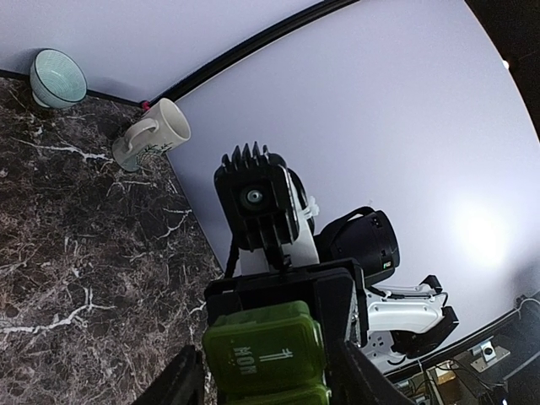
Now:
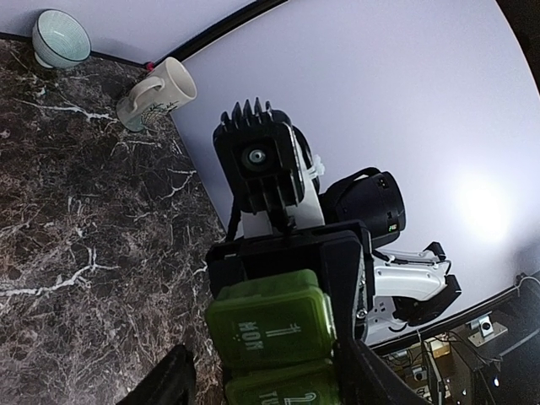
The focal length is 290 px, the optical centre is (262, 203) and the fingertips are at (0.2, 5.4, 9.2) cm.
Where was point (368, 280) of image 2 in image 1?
[361, 314]
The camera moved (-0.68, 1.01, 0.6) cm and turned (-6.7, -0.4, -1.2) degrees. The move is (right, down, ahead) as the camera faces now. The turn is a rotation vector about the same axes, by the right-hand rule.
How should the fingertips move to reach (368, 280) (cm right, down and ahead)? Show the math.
Match in image 1: (361, 314)
Lens distortion: too large to triangulate
Estimated depth ~ 17.0 cm
Right of the camera ~ 6.6 cm
Down from the camera ~ 4.8 cm
Offset = (right, down, depth) - fingertips = (6.6, 4.8, 17.0) - (0.2, 5.4, 9.2) = (6.4, -0.6, 7.8) cm
Between the fingers? no
